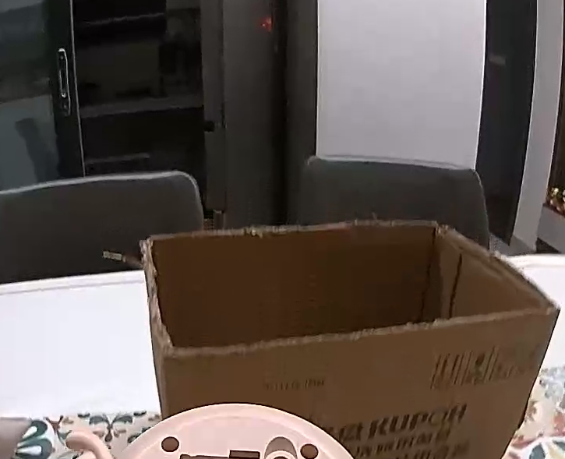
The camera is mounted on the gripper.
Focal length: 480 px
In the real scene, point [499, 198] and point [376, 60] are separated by 2.11 m, point to point.
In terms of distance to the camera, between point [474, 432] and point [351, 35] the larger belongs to point [351, 35].
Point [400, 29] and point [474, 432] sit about 1.38 m from each other.
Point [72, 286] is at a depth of 0.58 m.
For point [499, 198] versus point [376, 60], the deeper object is point [499, 198].
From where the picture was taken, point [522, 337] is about 0.24 m away.
